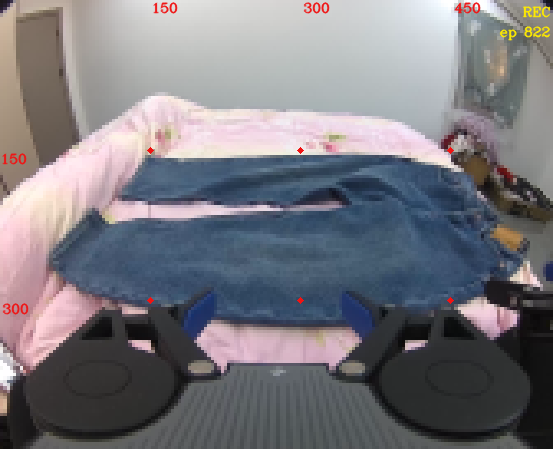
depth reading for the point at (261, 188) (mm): 522
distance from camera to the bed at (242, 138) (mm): 752
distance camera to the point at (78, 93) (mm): 1869
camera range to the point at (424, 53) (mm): 1398
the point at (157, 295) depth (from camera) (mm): 314
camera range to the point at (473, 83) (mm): 1425
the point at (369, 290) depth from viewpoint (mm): 342
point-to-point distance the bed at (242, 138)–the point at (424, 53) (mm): 1802
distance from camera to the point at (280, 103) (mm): 1823
